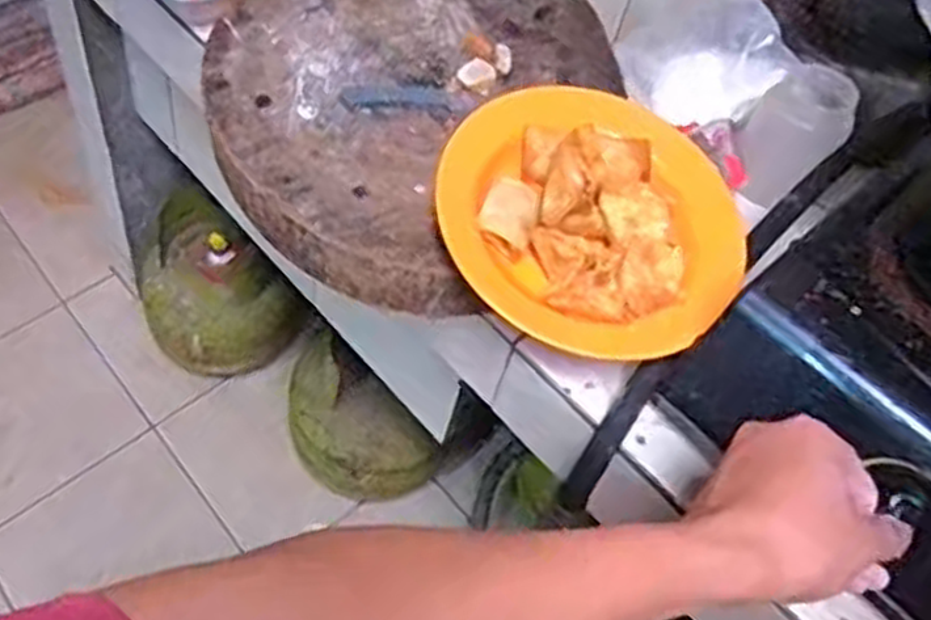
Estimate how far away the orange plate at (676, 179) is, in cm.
64.3
